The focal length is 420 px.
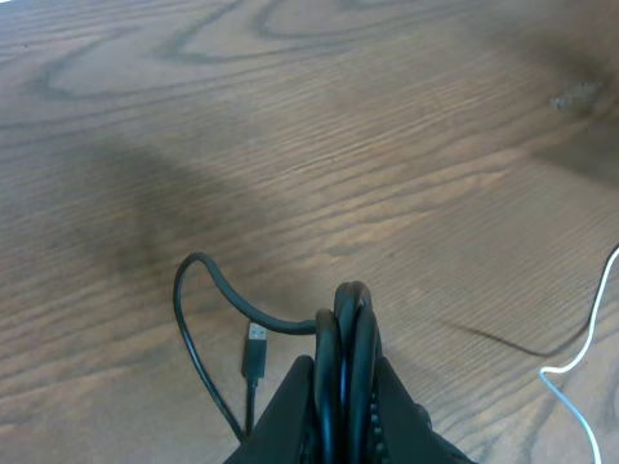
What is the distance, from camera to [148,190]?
13.80 inches

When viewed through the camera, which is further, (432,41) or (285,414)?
(432,41)

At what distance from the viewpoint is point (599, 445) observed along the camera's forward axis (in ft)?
1.040

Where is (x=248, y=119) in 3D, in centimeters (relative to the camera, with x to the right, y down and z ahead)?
(-5.4, -10.2, 38.4)

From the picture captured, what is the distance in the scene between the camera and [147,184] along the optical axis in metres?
0.352

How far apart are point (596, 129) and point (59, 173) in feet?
1.711

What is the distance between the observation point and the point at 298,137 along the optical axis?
384 millimetres

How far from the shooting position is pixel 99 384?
29.7 cm

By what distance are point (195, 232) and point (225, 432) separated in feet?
0.492

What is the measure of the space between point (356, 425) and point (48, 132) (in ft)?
1.240

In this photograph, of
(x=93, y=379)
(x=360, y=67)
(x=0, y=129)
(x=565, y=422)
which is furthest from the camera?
(x=360, y=67)

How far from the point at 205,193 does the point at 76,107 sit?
5.28 inches

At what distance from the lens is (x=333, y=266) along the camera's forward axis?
0.345 meters

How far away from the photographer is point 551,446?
31.3 cm

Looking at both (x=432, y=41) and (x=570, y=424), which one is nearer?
(x=570, y=424)

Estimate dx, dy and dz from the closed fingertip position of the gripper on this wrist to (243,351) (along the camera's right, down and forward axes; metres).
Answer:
(-0.055, 0.054, 0.220)

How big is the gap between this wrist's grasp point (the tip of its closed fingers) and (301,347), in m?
0.232

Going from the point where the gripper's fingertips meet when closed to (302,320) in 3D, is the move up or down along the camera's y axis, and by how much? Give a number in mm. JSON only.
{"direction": "down", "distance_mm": 35}

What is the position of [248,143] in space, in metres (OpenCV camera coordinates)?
(-0.053, -0.078, 0.376)

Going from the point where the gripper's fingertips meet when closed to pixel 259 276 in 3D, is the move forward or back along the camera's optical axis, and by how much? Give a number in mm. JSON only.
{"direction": "forward", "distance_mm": 240}

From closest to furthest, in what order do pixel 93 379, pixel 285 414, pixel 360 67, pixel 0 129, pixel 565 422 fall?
pixel 285 414 < pixel 93 379 < pixel 565 422 < pixel 0 129 < pixel 360 67

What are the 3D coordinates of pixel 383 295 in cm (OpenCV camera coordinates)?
(6.1, 5.2, 34.1)

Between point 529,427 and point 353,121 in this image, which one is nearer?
point 529,427

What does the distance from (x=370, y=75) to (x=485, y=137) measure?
0.432 ft

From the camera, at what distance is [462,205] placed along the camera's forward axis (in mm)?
379

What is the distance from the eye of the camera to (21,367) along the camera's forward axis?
29.6 cm
